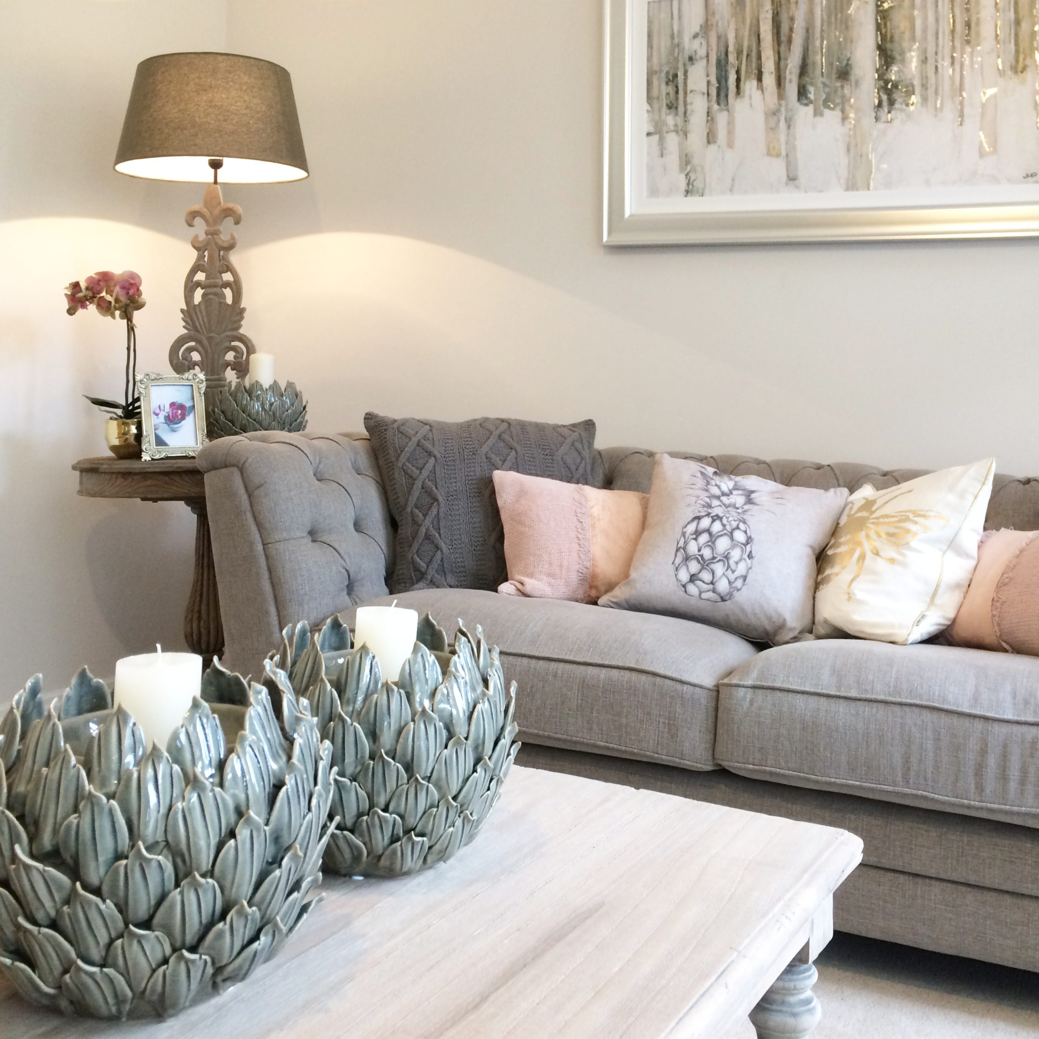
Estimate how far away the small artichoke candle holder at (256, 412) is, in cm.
276.4
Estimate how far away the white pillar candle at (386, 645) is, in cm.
92.9
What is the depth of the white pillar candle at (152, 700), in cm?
72.4
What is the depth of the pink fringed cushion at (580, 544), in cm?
236.1
